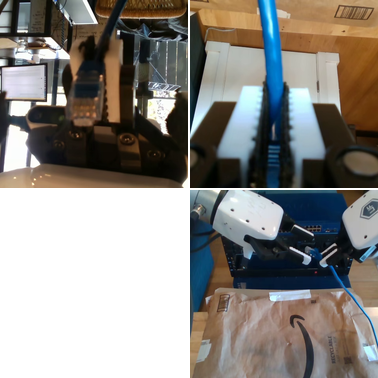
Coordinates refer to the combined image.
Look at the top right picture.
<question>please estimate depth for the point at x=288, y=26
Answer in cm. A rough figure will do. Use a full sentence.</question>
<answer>From the lens, the point at x=288, y=26 is about 71 cm away.</answer>
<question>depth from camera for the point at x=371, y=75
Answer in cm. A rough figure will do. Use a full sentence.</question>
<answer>From the viewpoint of this photo, the point at x=371, y=75 is 241 cm away.</answer>
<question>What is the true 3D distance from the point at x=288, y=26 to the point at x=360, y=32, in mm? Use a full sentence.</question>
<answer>The straight-line distance between the point at x=288, y=26 and the point at x=360, y=32 is 223 mm.</answer>
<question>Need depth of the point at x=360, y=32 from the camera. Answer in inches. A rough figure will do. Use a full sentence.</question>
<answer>Along the camera's viewing axis, the point at x=360, y=32 is 29 in out.</answer>
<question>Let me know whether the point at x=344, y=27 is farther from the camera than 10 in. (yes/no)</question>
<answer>Yes.</answer>
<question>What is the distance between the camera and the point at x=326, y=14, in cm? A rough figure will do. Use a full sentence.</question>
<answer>Looking through the camera, the point at x=326, y=14 is about 54 cm away.</answer>
